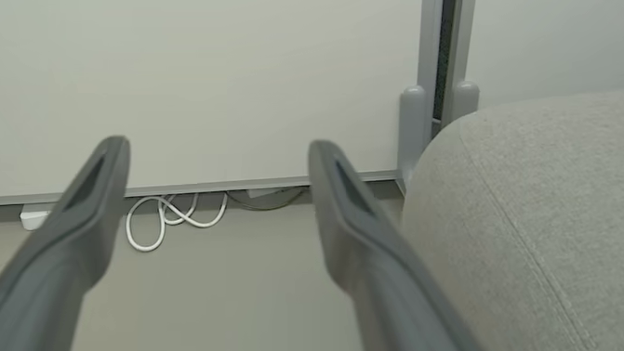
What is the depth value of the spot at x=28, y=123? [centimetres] Around 73.0 cm
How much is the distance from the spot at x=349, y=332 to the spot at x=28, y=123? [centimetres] Around 63.2 cm
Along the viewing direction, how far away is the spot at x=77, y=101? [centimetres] Around 71.6 cm
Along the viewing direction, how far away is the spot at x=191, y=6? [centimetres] Around 64.5 cm
